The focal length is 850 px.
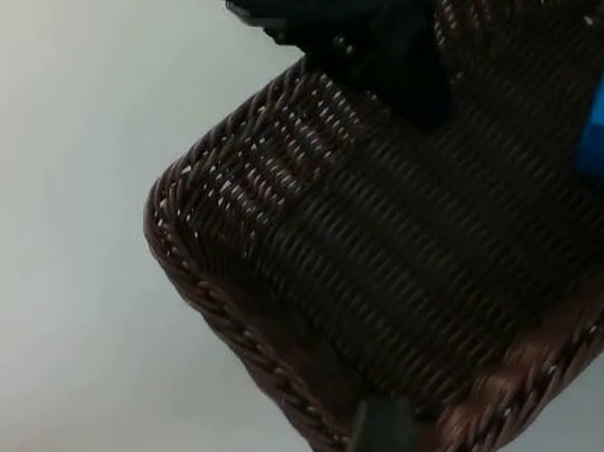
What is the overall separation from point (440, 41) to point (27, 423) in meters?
0.296

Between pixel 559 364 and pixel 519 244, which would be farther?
pixel 519 244

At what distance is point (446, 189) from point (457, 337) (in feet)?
0.267

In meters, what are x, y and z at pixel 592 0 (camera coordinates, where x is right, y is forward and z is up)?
(0.162, 0.474, 0.127)

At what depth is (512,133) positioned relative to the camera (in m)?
0.461

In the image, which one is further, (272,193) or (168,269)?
(272,193)

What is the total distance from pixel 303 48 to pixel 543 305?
0.573ft

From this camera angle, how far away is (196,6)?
1.753 feet

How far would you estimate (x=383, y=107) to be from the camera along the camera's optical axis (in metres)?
0.464

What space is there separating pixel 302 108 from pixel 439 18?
9.1 centimetres

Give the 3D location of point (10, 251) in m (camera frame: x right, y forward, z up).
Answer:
(-0.161, 0.487, -0.014)

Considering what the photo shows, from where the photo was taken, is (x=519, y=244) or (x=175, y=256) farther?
(x=519, y=244)

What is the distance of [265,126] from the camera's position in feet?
1.387

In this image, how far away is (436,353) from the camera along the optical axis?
42.2cm

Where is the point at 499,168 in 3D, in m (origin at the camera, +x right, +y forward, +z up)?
(0.106, 0.454, 0.031)

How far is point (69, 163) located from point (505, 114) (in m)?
0.250

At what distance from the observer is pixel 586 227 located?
43.6 cm

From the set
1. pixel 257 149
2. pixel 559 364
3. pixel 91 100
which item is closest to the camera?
pixel 559 364

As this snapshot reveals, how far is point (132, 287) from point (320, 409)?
0.157 m

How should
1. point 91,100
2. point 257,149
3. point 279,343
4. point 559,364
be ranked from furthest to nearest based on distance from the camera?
point 91,100 > point 257,149 > point 279,343 > point 559,364

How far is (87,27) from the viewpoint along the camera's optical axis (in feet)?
1.767

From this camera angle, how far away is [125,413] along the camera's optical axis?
1.454ft

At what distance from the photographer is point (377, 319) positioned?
0.432 m
